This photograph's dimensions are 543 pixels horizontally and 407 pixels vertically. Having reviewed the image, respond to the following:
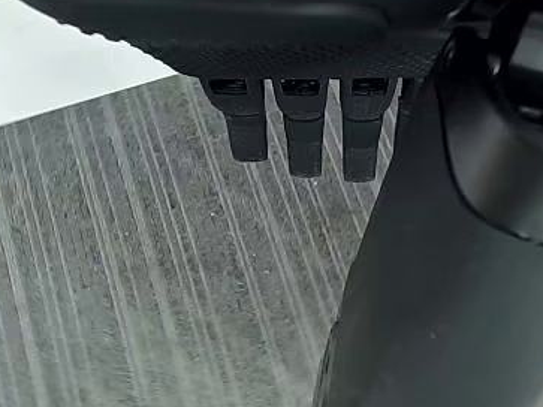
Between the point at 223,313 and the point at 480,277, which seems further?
the point at 223,313

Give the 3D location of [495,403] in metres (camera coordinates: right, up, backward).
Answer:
(0.041, -0.037, -0.082)

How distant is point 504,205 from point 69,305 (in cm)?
58.9

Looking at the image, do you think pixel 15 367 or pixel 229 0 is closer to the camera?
pixel 229 0

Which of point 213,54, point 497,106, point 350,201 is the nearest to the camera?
point 497,106

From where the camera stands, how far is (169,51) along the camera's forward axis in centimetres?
7.7

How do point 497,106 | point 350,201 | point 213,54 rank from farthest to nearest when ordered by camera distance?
point 350,201 > point 213,54 > point 497,106

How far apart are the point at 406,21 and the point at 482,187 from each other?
2.6 cm

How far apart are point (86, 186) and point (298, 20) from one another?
0.568m

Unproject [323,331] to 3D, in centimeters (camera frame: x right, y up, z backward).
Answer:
(6.2, -14.6, -53.1)

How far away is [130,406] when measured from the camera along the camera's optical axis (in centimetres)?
55.5

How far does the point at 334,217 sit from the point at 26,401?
0.398 m

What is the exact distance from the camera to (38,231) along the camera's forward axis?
0.588 meters

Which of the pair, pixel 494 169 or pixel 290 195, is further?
pixel 290 195

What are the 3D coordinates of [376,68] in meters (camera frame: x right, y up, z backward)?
(0.019, 0.024, -0.078)

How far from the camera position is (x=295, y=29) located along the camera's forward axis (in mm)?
63

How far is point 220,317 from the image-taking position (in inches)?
21.57

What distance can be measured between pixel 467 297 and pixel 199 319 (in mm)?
506

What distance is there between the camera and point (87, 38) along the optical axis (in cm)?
53.6

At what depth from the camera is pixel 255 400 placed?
53.6cm

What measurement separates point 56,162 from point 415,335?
586 mm

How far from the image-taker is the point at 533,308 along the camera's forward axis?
67mm

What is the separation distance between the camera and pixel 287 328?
53.6 cm
